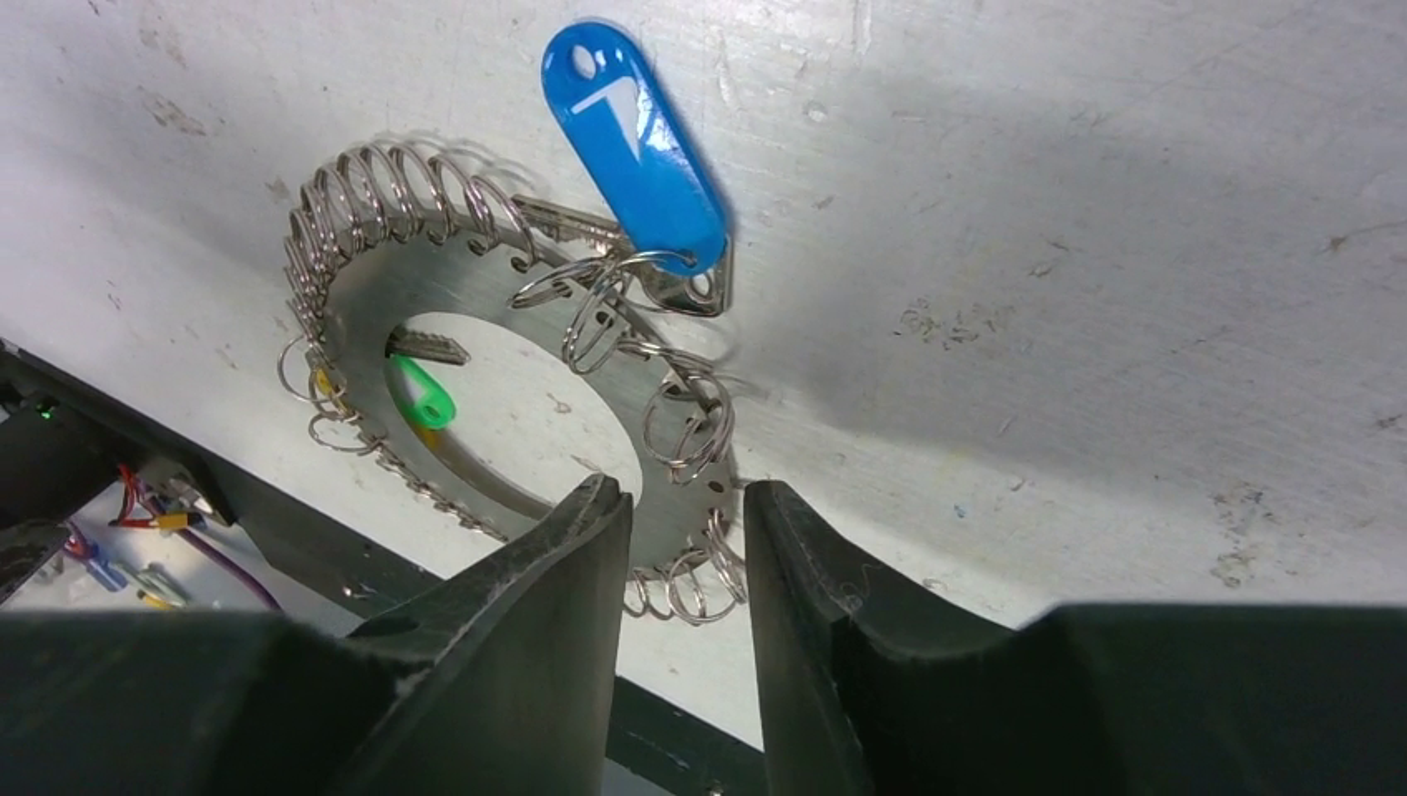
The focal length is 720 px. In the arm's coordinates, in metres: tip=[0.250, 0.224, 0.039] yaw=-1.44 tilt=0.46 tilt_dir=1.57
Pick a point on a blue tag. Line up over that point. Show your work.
Blue tag: pixel (608, 103)
Spot straight below the gripper: (738, 395)
Offset right in the image: about -0.028 m
Offset up in the image: about 0.064 m
Image right, in the arm's axes = (cos(yaw), sin(yaw)) = (cos(-1.44), sin(-1.44)) = (0.130, -0.991)
Image up, in the arm's axes = (-sin(yaw), cos(yaw)) = (0.991, 0.130)
Move = offset right * image right + offset up * image up = -0.028 * (0.130, -0.991) + 0.064 * (0.991, 0.130) = (0.060, 0.036) m
Target = tip + move = (0.250, 0.224) + (0.060, 0.036) = (0.310, 0.260) m
Length of the move = sqrt(0.060^2 + 0.036^2) = 0.070 m
Lined up already (within 0.02 m)? 0.070 >= 0.02, so no
